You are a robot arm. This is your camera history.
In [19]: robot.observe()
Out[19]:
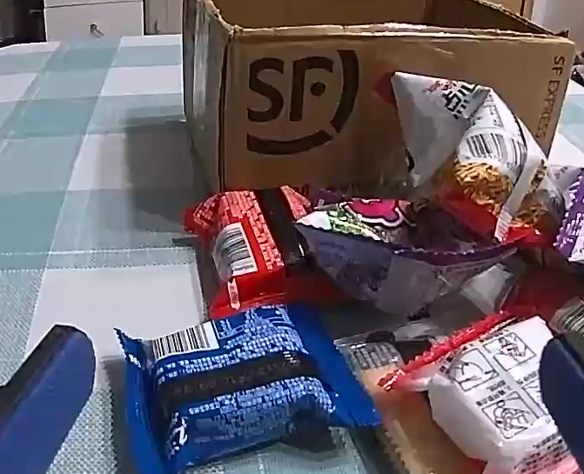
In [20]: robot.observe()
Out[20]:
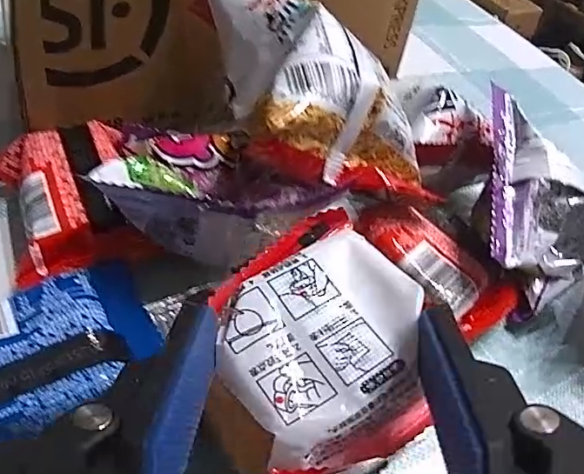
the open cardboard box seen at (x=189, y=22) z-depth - 0.275 m
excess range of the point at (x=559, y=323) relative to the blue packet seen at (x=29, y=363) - 0.093 m
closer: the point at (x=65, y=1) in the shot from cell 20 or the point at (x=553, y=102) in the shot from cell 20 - the point at (x=65, y=1) in the shot from cell 20
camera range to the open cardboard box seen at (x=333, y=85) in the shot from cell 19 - 0.318 m
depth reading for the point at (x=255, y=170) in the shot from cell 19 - 0.340 m
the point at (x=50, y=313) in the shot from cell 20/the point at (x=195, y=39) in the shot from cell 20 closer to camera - the point at (x=50, y=313) in the shot from cell 20
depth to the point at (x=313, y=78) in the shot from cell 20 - 0.210 m
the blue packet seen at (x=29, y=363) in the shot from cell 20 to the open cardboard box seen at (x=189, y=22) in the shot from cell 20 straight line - 0.195 m
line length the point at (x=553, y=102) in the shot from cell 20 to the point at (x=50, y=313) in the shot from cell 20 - 0.455 m
